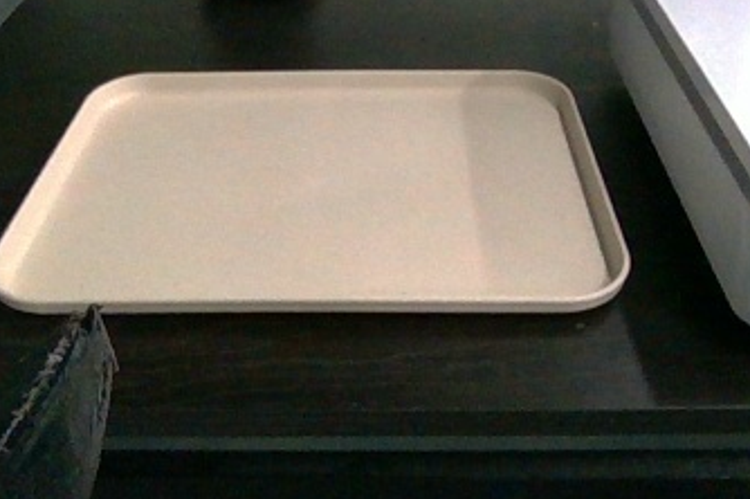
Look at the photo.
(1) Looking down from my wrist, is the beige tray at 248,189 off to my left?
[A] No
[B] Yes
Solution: [B] Yes
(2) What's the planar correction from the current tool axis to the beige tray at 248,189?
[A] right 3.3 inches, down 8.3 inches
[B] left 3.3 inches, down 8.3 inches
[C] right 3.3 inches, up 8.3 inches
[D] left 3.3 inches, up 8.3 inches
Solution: [B] left 3.3 inches, down 8.3 inches
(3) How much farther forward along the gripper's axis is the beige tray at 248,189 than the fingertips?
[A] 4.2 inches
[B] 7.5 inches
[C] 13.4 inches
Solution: [C] 13.4 inches
